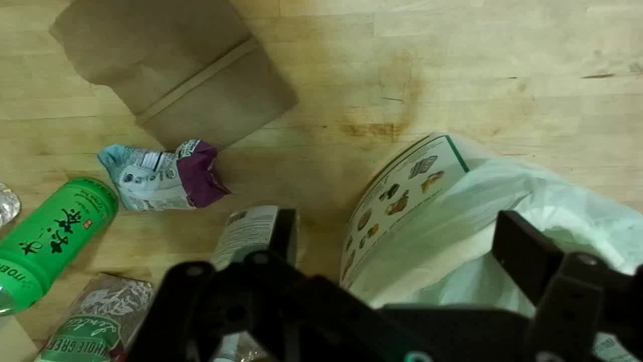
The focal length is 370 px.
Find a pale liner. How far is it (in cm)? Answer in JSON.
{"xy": [567, 201], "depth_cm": 24.2}
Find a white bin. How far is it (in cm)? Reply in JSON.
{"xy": [391, 206], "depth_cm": 36.3}
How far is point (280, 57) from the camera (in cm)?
38.1
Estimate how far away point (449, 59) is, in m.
0.377
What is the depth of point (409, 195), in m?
0.346
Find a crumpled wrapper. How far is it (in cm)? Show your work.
Location: (156, 178)
Endpoints: (162, 151), (166, 209)
Size in pixels = √((166 − 162)² + (209 − 151)²) = 58 px
Real size ≈ 6.6 cm
Depth = focal length × real size / size in pixels = 370 × 6.6 / 58 = 42.1 cm
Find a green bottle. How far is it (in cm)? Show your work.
Location: (55, 246)
Endpoints: (22, 221), (68, 264)
Size in pixels = √((68 − 22)² + (264 − 221)²) = 63 px
Real size ≈ 6.2 cm
Depth = focal length × real size / size in pixels = 370 × 6.2 / 63 = 36.4 cm
